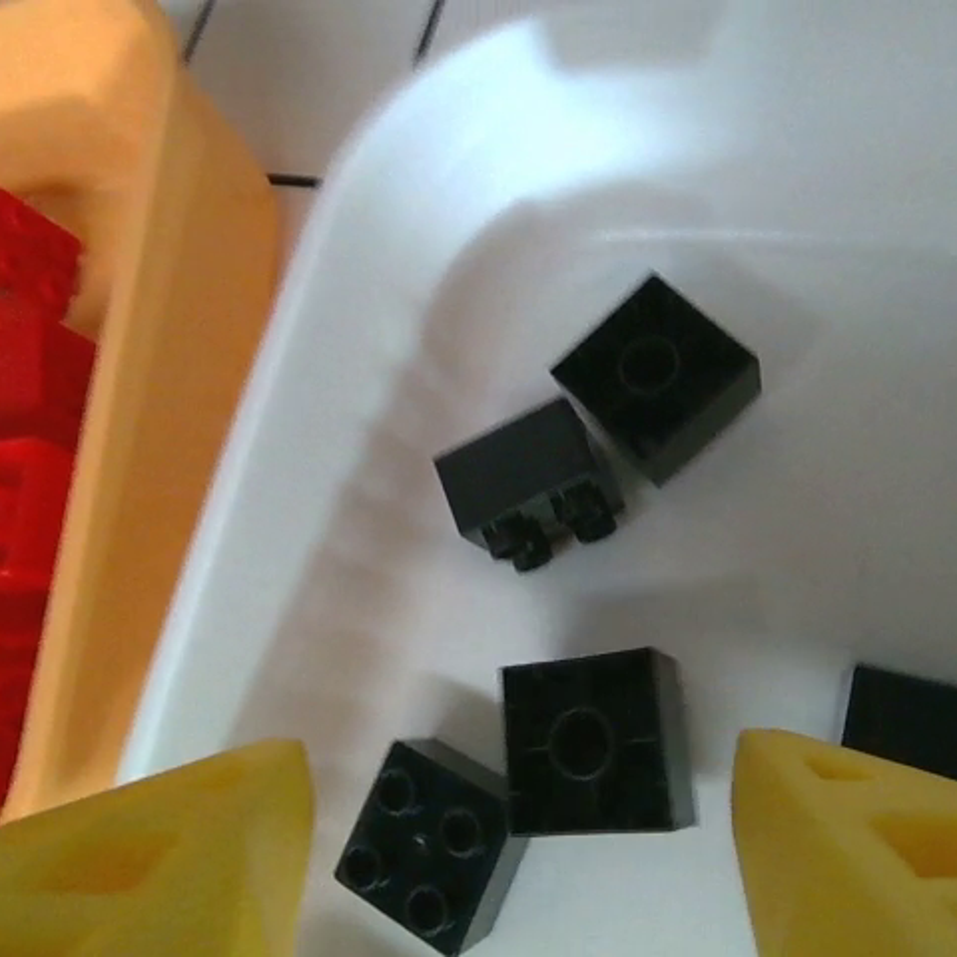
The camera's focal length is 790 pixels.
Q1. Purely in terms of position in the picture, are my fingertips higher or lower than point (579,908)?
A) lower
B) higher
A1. B

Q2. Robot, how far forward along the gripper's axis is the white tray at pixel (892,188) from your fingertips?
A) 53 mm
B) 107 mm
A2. B

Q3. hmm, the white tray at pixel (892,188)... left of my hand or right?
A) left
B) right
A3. B

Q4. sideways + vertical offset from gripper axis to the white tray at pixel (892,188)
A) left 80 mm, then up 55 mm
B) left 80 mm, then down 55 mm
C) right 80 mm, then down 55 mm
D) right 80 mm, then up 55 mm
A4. D

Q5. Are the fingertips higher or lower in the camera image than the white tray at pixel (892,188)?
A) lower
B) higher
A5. A

